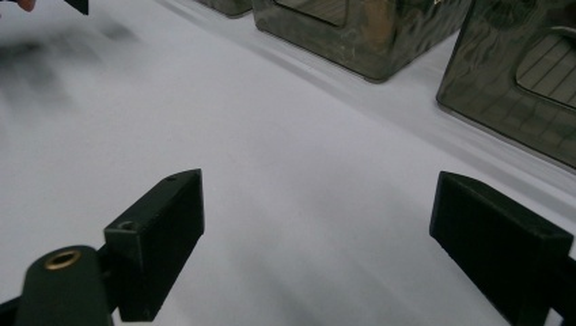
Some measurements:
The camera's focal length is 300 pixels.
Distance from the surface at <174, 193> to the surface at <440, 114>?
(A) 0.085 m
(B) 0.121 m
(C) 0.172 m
(C)
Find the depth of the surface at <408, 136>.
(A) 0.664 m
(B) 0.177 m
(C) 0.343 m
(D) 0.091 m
(B)
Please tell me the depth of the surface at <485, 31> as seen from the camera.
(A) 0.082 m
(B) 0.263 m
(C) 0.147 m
(C)
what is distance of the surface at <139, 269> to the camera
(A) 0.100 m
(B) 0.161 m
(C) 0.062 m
(C)
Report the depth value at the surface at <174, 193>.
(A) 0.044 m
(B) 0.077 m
(B)
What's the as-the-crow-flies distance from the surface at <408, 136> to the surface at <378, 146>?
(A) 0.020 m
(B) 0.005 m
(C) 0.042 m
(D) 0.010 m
(A)
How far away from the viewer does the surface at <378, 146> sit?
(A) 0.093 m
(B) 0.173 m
(B)
